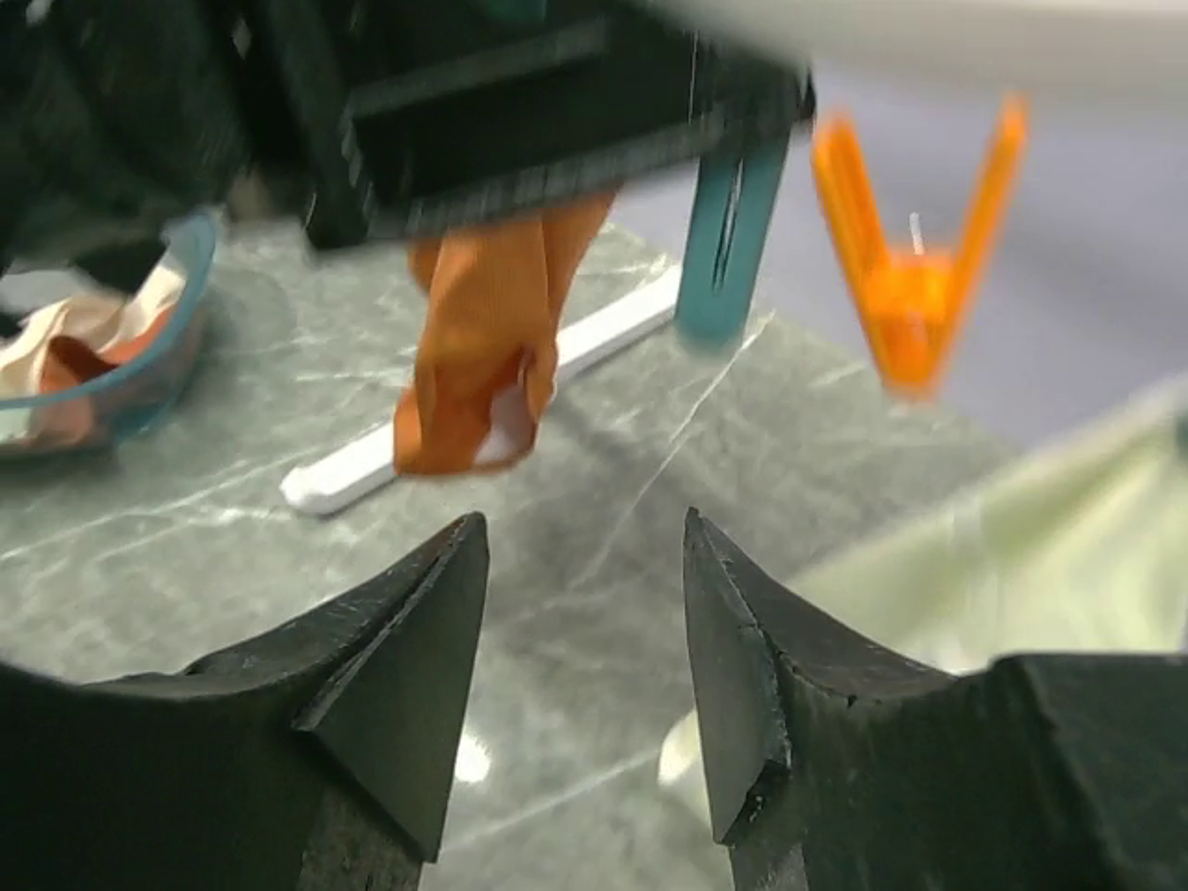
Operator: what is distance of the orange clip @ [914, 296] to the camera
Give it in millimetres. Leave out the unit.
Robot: 140
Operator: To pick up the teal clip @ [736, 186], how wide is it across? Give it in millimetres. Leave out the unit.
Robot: 15
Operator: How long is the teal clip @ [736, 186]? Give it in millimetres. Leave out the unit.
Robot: 39
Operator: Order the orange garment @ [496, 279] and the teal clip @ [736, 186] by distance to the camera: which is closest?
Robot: teal clip
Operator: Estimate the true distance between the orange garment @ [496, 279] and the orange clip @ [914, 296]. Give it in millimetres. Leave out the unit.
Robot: 184
